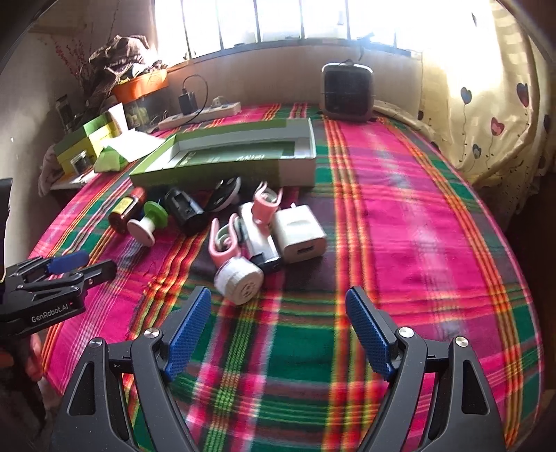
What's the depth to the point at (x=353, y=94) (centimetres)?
~36 centimetres.

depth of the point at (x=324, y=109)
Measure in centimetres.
~41 centimetres.

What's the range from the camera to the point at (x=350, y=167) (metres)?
~0.25 metres.

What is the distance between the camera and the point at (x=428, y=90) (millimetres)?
~383 millimetres.

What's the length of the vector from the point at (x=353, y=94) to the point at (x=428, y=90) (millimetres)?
~286 millimetres.

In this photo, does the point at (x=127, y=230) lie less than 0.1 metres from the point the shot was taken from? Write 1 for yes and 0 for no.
0

